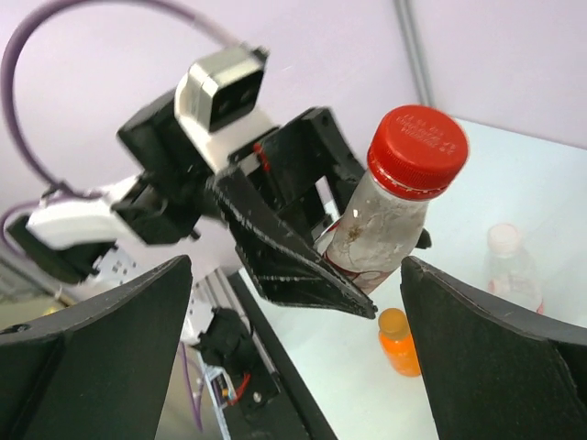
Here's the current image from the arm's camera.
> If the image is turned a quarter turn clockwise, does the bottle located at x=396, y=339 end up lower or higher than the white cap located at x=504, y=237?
higher
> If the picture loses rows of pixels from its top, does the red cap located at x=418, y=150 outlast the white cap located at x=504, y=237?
no
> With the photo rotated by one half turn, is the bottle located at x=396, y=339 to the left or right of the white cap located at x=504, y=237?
right
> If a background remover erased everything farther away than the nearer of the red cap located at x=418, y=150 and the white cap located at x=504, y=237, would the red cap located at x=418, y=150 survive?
yes
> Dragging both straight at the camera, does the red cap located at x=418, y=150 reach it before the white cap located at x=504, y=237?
yes
